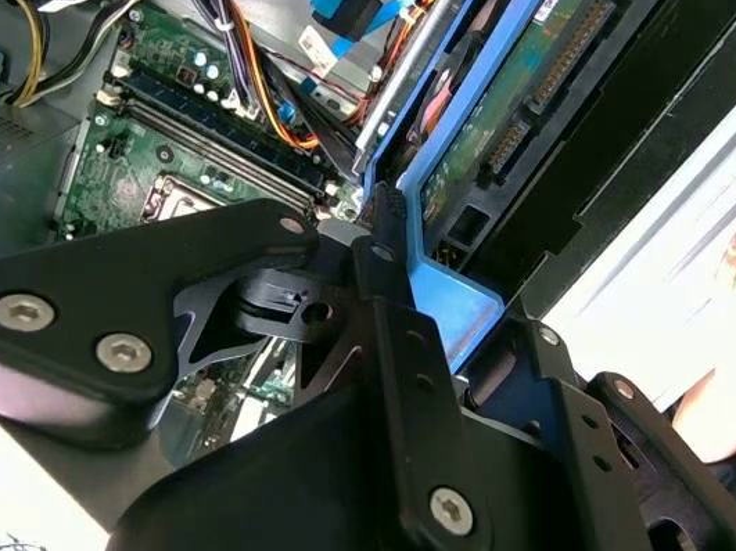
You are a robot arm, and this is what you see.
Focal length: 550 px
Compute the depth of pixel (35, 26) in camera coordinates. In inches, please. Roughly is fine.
12 in.

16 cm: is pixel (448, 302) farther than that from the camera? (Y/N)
N.

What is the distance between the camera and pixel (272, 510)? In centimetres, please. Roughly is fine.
6 cm.

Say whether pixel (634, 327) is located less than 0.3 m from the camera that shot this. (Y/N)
N.

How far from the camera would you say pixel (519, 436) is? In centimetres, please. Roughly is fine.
9 cm.

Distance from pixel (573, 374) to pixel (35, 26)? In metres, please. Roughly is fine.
0.34 m.

